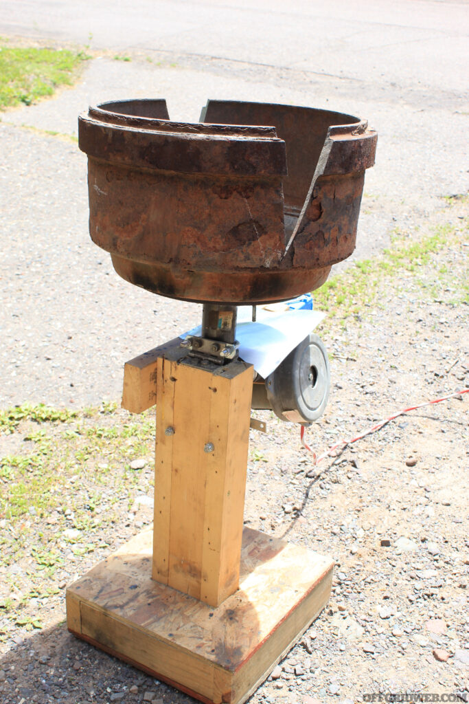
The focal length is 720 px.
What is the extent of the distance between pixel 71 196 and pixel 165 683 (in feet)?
16.3

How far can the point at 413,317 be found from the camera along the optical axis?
4.73 m

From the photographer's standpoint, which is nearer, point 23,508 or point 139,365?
point 139,365

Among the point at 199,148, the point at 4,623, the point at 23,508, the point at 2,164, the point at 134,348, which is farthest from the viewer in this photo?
the point at 2,164

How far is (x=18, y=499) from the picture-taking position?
2875 millimetres

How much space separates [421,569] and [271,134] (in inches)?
71.6

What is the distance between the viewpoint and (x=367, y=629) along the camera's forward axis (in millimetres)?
2465

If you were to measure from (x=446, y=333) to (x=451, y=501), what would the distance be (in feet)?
5.55

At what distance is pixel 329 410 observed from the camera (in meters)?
3.71

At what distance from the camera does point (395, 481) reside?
322 centimetres

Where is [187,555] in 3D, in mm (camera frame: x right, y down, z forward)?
(-146, 627, 2223)

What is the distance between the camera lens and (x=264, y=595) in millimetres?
2312

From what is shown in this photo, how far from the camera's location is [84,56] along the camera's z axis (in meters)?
11.4

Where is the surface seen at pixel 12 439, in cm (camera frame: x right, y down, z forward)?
(-100, 39, 324)

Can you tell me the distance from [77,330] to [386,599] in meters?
2.46

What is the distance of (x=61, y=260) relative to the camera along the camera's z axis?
17.1ft

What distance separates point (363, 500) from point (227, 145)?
1941 mm

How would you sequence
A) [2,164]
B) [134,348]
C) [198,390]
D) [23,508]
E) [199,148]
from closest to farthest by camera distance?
[199,148], [198,390], [23,508], [134,348], [2,164]

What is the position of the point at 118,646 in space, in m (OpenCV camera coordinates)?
(-0.36, 0.92, 2.24)

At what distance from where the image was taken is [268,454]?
336cm

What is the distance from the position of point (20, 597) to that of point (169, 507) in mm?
719

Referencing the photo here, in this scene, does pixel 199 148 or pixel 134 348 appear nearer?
pixel 199 148

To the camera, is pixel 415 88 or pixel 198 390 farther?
pixel 415 88
